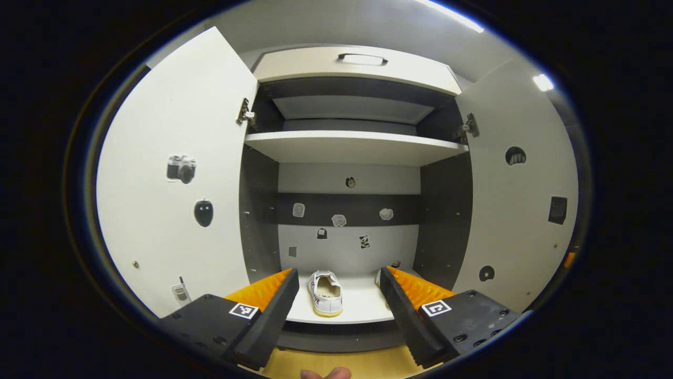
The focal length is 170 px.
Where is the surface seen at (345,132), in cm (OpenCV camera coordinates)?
(1.9, -13.2, 31.2)

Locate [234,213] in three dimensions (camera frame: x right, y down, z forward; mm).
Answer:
(-177, 44, 254)

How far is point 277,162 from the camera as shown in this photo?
52.6 cm

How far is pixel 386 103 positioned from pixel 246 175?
43.4 centimetres

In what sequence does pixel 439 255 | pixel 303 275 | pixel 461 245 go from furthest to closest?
pixel 303 275 → pixel 439 255 → pixel 461 245

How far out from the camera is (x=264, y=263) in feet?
1.29

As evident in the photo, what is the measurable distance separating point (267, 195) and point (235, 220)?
203 millimetres

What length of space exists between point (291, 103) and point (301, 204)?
0.36m

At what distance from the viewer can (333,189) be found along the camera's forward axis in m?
0.55

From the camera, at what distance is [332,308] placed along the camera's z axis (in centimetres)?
29.4

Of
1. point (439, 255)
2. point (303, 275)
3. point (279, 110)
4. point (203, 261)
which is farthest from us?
point (303, 275)

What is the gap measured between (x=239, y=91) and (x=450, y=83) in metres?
0.49

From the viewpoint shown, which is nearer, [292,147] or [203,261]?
[203,261]

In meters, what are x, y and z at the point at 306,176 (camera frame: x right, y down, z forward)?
(-0.098, -0.060, 0.549)

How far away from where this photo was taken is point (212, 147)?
18.3 centimetres

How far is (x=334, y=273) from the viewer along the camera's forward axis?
0.54 meters

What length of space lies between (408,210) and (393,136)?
1.126 ft

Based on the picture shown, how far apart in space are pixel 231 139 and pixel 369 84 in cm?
30.9

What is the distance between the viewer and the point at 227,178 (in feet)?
0.76

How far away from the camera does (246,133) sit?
0.952 ft

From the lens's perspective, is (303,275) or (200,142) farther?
(303,275)

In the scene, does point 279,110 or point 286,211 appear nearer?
point 279,110

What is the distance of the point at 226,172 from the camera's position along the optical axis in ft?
0.75
